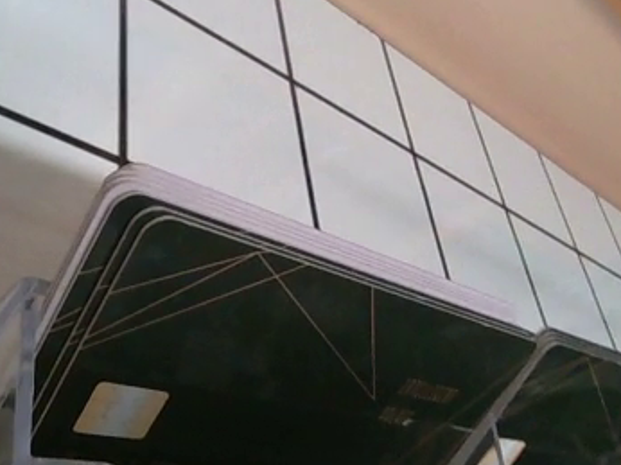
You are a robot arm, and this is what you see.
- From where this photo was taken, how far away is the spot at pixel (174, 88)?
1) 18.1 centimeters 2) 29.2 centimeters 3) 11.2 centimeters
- 2) 29.2 centimeters
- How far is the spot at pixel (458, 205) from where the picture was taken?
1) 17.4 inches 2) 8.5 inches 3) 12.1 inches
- 1) 17.4 inches
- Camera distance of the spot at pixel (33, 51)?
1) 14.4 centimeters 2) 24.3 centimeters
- 2) 24.3 centimeters
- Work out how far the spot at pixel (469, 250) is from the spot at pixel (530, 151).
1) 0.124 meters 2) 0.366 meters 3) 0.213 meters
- 3) 0.213 meters
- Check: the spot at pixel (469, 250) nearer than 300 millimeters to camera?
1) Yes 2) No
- 2) No
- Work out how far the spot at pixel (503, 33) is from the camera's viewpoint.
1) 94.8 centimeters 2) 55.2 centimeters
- 2) 55.2 centimeters
